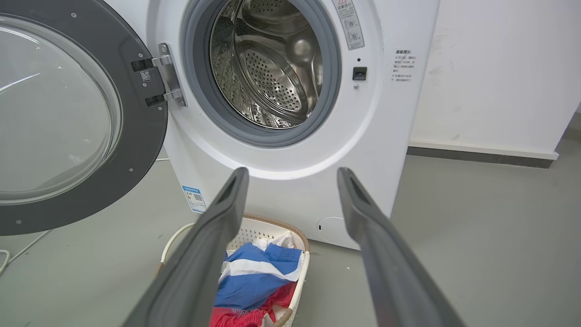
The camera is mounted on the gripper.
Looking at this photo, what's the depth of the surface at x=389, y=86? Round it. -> The depth is 36 centimeters.
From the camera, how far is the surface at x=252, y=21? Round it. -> It's about 74 centimeters away.
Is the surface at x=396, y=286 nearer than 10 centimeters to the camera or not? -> Yep.
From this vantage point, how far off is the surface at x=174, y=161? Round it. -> Its depth is about 64 centimeters.
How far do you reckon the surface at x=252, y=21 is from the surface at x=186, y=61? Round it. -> Around 38 centimeters.
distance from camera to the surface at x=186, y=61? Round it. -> Looks like 48 centimeters.
